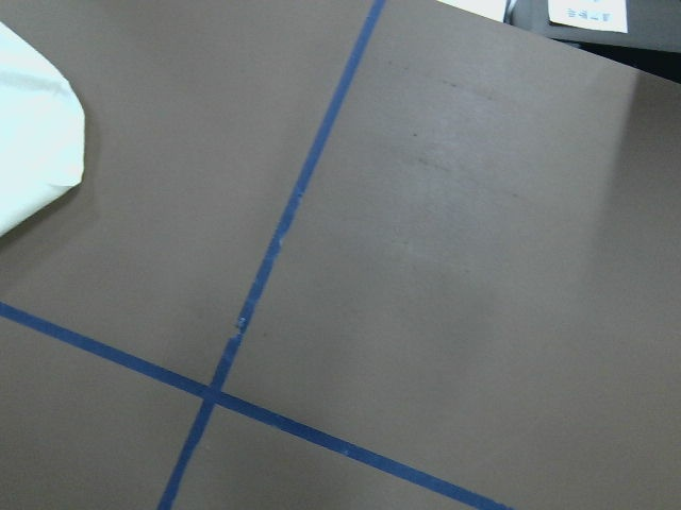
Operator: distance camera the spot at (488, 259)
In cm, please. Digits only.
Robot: 41.0
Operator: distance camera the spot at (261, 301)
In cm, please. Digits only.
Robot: 39.8
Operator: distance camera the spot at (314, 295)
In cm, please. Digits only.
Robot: 40.0
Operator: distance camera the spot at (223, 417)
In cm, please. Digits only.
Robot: 37.9
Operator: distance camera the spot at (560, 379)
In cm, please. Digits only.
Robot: 39.0
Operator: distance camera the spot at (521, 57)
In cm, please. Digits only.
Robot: 45.0
